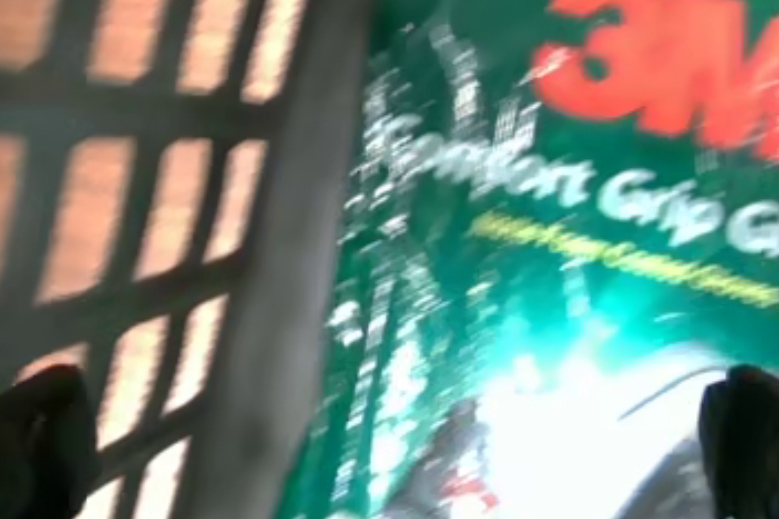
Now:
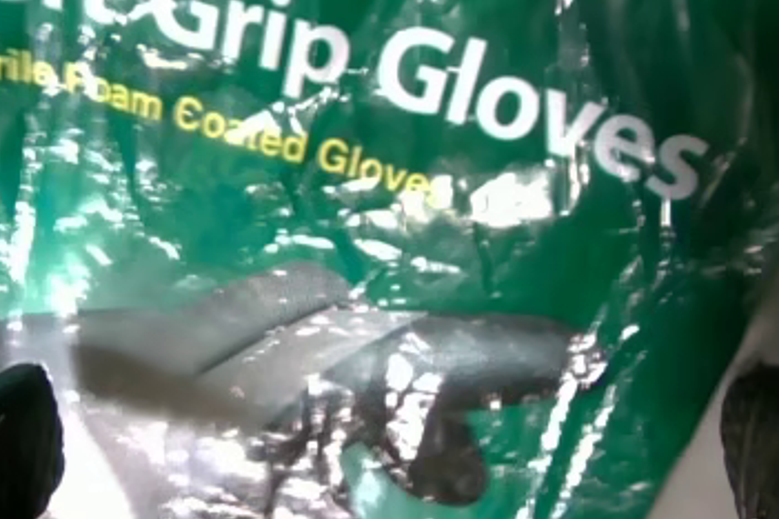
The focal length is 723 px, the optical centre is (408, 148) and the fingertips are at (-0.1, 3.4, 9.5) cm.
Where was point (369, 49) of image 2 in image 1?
[732, 213]
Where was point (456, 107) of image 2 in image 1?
out of view
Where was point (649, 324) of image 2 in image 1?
out of view
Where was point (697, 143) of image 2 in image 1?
out of view
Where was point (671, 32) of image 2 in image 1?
out of view
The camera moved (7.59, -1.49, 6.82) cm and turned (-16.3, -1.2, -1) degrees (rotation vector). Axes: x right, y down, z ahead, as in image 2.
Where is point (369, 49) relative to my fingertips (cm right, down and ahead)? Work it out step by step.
In image 1: (732, 213)
Lens distortion: small
Without the rotation = (732, 213) rotated by (16.3, 1.2, 1) degrees = (756, 11)
Disparity in x = 756 - 369 = 387 px
Pixels from centre = 756 - 408 = 348 px
Depth = (focal length * move right - pixels from centre * move ahead) / disparity = (723 * 7.59 - 348 * 6.82) / 387 = (5487.57 - 2373.36) / 387 = 3114.21 / 387 = 8.0 cm
Right of the camera = (x - centre x) * depth / focal length = (369 - 408) * 8.0 / 723 = -0.4 cm
Down from the camera = (y - centre y) * depth / focal length = (49 - 148) * 8.0 / 723 = -1.1 cm
From the fingertips = (right, down, depth) - fingertips = (-0.4, -1.1, 8.0) - (-0.1, 3.4, 9.5) = (-0.3, -4.5, -1.5) cm
If I closed now, would that point be between the fingertips? no
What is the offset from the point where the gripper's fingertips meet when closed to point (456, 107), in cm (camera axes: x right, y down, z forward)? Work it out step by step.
In image 1: out of view, so can't triangulate
Depth by eye ≈ 8.2 cm
Right of the camera = (x - centre x) * depth / focal length = (456 - 408) * 8.2 / 723 = 0.5 cm
Down from the camera = (y - centre y) * depth / focal length = (107 - 148) * 8.2 / 723 = -0.5 cm
From the fingertips = (right, down, depth) - fingertips = (0.5, -0.5, 8.2) - (-0.1, 3.4, 9.5) = (0.6, -3.9, -1.3) cm
If I closed now, would that point be between the fingertips? no
